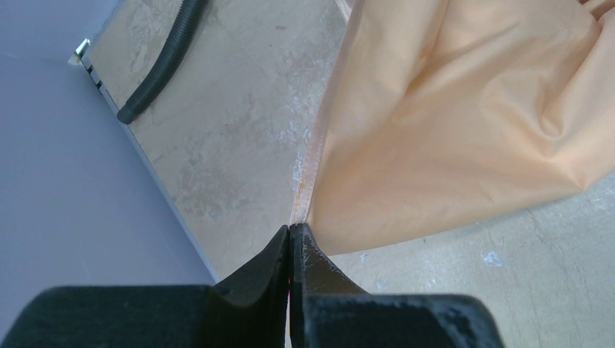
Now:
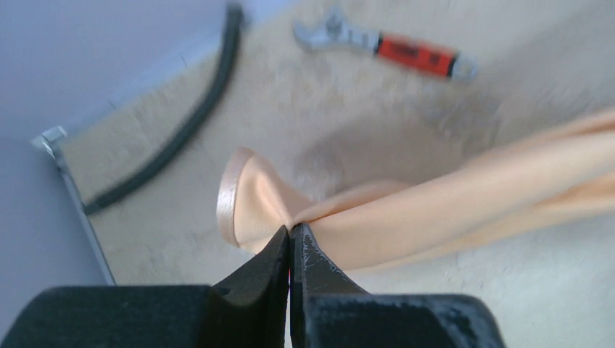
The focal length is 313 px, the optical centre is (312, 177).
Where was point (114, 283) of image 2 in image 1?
[164, 190]
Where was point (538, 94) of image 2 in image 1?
out of view
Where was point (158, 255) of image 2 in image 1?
[197, 156]
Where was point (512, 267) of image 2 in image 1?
out of view
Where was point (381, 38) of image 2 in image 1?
out of view
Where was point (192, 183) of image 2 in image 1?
[215, 67]
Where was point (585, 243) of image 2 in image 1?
out of view
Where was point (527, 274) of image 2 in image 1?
out of view
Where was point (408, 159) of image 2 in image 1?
out of view
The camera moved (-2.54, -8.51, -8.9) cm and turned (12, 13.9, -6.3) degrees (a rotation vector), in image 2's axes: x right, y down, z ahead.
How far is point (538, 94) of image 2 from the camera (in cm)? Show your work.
Same point in image 1: out of view, so can't triangulate
Depth by eye ≈ 39.7 cm
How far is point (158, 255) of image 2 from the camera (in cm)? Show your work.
Same point in image 1: (197, 156)
Lens distortion: small
With the camera's turn undone = (197, 156) rotated by (-12, -13.9, 6.3) degrees = (99, 205)
Shift in x = 99 - 158 = -59 px
Pixels from centre = 99 - 312 = -213 px
Depth = (focal length · move right - pixels from centre · move ahead) / shift = (313 · (-2.54) - (-213) · (-8.9)) / (-59) = (-795.02 - 1895.7) / (-59) = -2690.72 / (-59) = 45.6 cm
